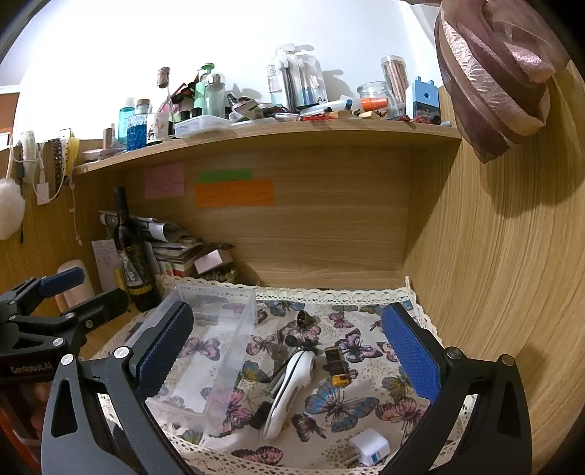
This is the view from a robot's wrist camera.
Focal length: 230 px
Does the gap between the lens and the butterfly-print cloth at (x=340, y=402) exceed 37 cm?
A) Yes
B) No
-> B) No
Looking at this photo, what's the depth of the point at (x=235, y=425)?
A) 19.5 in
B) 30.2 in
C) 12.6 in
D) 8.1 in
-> D) 8.1 in
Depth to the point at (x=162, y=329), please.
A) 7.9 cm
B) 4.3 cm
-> A) 7.9 cm
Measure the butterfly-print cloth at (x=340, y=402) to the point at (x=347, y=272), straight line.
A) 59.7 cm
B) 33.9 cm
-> B) 33.9 cm
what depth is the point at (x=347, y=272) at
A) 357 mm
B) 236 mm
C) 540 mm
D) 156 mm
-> C) 540 mm
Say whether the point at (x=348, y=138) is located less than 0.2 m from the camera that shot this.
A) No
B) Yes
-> A) No
